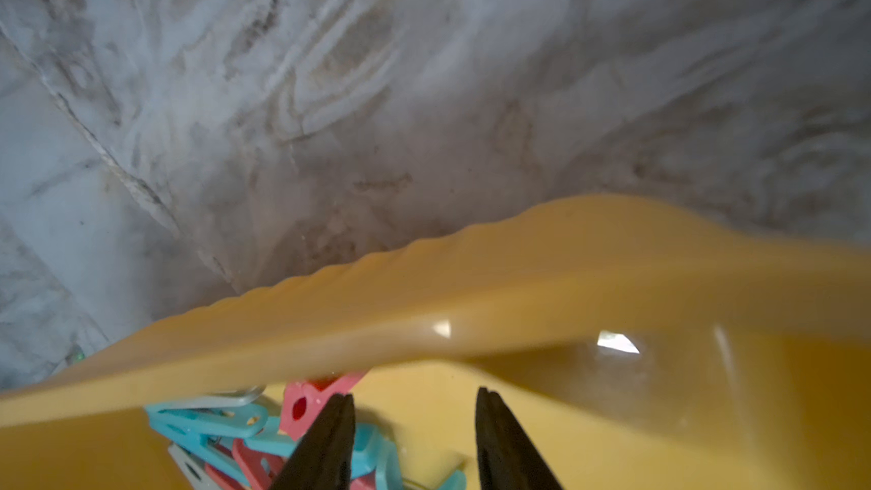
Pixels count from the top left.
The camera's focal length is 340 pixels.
Give the distance from the end effector fingertips to the red clothespin at 306,396.
A) 3.0 cm B) 4.4 cm C) 2.1 cm D) 1.5 cm
=> B
